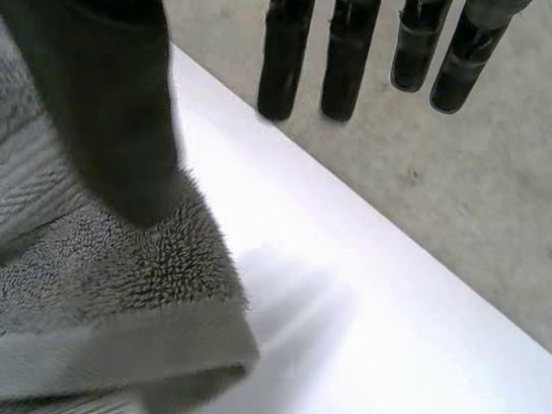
- distance camera to the point at 491,321: 50.9 cm
- measured depth of the point at 498,166: 51.2 cm
- depth at the point at 479,84: 50.7 cm
- the point at 531,40 depth (from camera): 47.0 cm
- distance the point at 498,166 to the point at 172,22: 60.8 cm
- closer to viewer the point at 515,131 vs the point at 172,22: the point at 515,131
